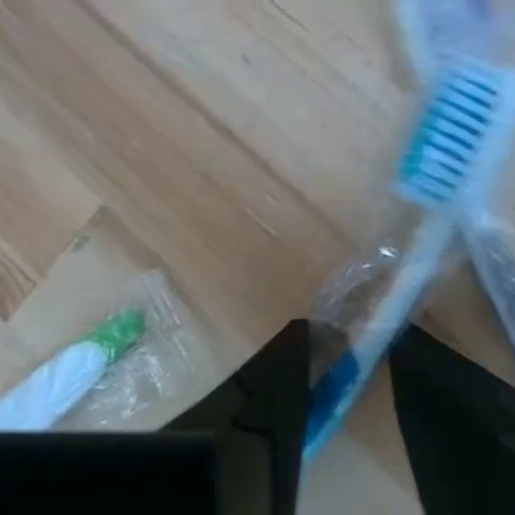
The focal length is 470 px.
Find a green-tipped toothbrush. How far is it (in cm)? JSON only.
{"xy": [79, 371], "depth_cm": 11.7}
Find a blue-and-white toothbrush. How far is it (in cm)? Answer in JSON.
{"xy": [428, 236], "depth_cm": 10.4}
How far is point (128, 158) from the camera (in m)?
0.115
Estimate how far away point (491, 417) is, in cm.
6.2
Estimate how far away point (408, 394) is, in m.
0.089
